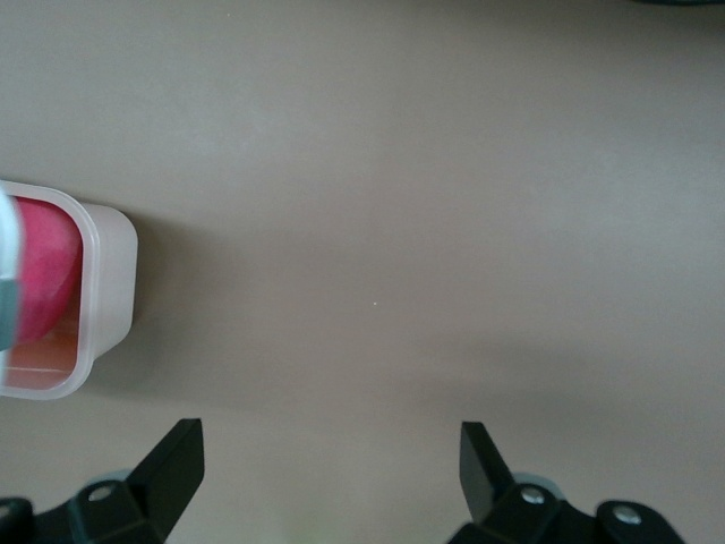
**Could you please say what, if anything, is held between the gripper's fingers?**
Nothing is held between the gripper's fingers.

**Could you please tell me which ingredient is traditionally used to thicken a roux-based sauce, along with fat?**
Flour

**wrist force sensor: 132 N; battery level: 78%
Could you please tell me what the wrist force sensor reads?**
132 N

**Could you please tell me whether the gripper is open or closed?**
It is open.

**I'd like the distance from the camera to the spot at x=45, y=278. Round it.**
Around 47 centimetres.

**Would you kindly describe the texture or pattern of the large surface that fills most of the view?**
It looks smooth and plain, with a soft sheen and a tiny pale speck near the middle.

